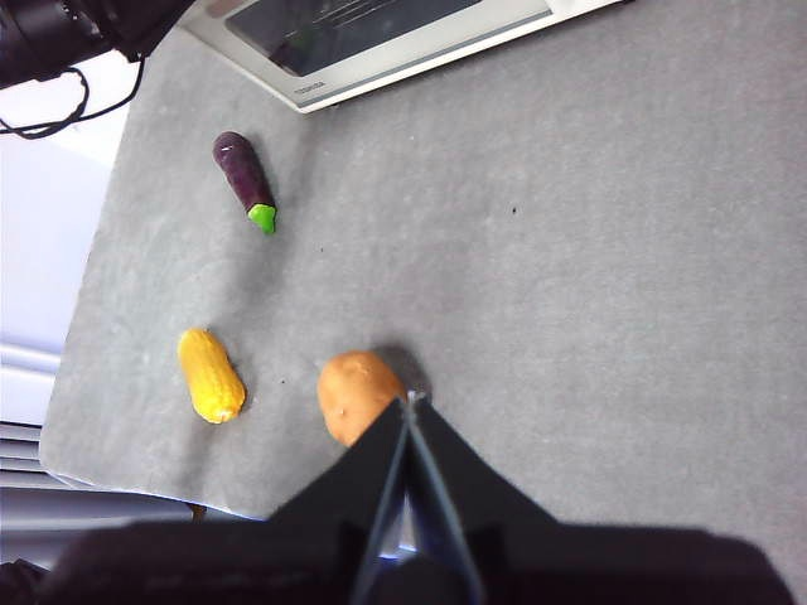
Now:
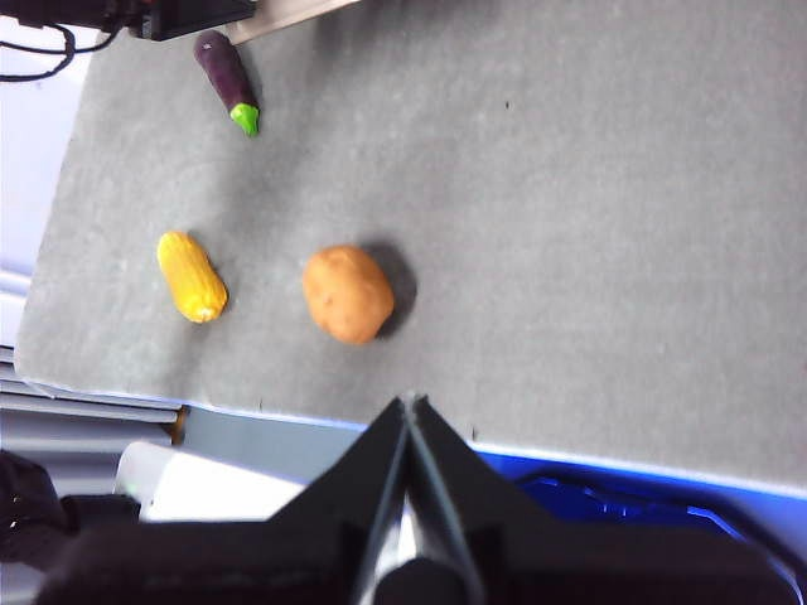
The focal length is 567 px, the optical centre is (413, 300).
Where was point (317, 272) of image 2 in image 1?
[331, 383]
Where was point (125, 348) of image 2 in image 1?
[146, 444]
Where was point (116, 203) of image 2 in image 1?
[140, 296]
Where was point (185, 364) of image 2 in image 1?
[204, 464]
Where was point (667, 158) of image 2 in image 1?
[677, 269]
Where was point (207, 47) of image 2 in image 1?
[225, 149]
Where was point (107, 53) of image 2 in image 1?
[132, 147]
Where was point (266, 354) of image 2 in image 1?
[283, 457]
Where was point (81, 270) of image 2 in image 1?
[105, 362]
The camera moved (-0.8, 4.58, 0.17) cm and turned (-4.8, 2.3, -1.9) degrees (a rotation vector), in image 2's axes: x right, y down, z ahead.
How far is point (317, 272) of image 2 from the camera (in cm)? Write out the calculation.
Same point in image 1: (331, 383)
Lens distortion: small
With the camera's turn undone = (331, 383) rotated by (4.8, -2.3, 1.9) degrees = (306, 332)
Parallax in y = 332 - 272 = 60 px
Pixels from centre = 332 - 300 = 32 px
Depth = (focal length * move down - pixels from centre * move ahead) / parallax = (567 * 4.58 - 32 * 0.17) / 60 = (2596.86 - 5.44) / 60 = 2591.42 / 60 = 43.2 cm
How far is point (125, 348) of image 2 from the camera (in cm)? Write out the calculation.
Same point in image 1: (146, 444)
Lens distortion: small
With the camera's turn undone = (146, 444) rotated by (4.8, -2.3, 1.9) degrees = (119, 387)
Parallax in y = 387 - 348 = 39 px
Pixels from centre = 387 - 300 = 87 px
Depth = (focal length * move down - pixels from centre * move ahead) / parallax = (567 * 4.58 - 87 * 0.17) / 39 = (2596.86 - 14.79) / 39 = 2582.07 / 39 = 66.2 cm
